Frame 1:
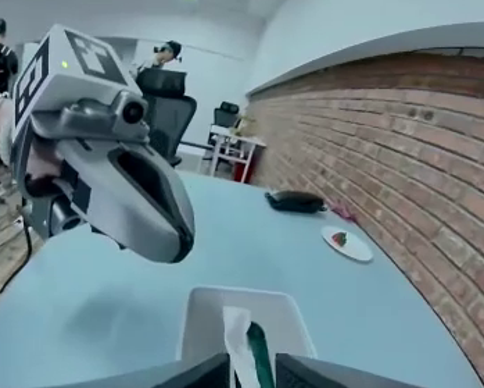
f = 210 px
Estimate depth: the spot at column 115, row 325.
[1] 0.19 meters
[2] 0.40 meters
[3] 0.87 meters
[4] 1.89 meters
[1]

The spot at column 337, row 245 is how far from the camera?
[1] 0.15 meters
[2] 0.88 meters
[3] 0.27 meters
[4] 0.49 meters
[4]

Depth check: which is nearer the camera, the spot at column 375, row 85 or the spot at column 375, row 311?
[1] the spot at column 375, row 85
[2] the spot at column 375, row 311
[2]

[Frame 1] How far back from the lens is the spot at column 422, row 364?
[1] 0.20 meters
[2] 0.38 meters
[1]

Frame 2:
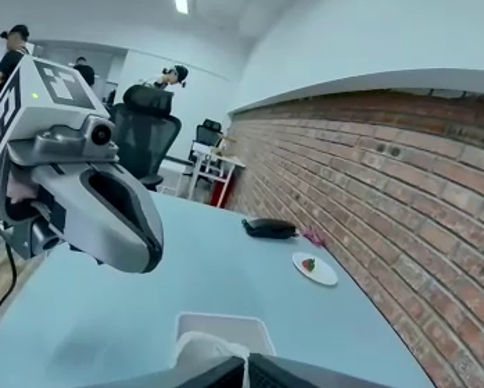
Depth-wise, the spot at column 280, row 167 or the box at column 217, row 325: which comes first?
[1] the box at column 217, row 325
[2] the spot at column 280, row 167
[1]

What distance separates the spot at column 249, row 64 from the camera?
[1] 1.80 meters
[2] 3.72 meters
[2]

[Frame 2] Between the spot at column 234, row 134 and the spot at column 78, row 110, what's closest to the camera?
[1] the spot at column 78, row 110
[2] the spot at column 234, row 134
[1]

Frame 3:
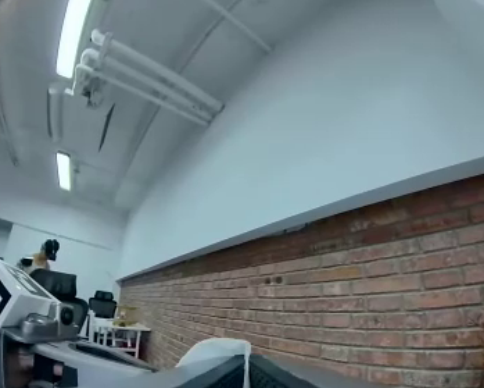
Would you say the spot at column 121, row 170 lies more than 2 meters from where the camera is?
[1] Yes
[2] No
[1]

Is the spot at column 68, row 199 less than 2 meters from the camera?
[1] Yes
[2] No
[2]

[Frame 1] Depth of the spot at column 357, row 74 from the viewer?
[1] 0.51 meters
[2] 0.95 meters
[2]

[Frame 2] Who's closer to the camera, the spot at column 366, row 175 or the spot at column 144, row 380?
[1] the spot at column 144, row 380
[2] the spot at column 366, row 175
[1]

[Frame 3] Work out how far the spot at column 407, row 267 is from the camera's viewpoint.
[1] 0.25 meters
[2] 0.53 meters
[2]

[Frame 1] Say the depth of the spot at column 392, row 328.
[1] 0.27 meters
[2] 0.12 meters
[1]

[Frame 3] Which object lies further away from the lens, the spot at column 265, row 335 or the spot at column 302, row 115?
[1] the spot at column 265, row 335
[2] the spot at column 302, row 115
[2]

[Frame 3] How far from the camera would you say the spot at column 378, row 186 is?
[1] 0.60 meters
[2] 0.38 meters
[1]

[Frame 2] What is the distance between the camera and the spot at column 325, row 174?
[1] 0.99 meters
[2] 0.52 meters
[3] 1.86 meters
[1]

